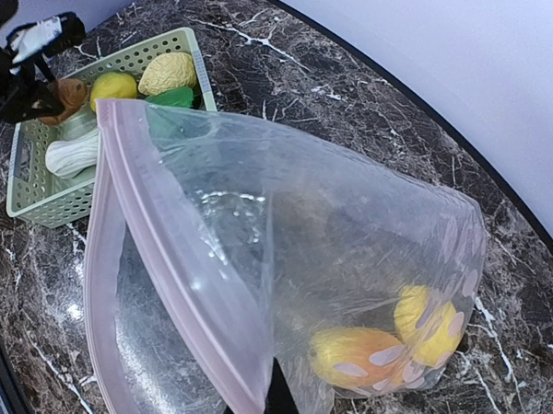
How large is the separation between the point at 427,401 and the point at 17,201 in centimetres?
54.8

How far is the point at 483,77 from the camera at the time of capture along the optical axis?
317 millimetres

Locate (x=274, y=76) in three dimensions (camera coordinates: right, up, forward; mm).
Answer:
(-2, 192, 440)

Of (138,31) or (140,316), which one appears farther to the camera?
(138,31)

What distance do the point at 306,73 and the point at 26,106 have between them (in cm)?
38.2

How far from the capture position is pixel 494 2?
23.7cm

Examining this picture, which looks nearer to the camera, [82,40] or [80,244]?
[82,40]

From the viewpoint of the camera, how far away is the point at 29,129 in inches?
14.22

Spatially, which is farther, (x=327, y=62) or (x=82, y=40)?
(x=327, y=62)

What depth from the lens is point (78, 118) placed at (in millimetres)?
432

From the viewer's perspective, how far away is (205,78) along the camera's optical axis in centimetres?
33.9

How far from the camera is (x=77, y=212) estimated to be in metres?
0.355

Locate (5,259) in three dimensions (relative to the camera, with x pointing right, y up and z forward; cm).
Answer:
(-41.8, -8.2, 35.9)

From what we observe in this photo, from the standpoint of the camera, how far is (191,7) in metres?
0.525

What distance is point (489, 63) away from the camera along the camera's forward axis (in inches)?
11.59

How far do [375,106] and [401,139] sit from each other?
0.201 feet

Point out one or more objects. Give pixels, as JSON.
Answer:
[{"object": "bag", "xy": [343, 238]}]

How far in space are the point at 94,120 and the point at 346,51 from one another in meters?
0.413
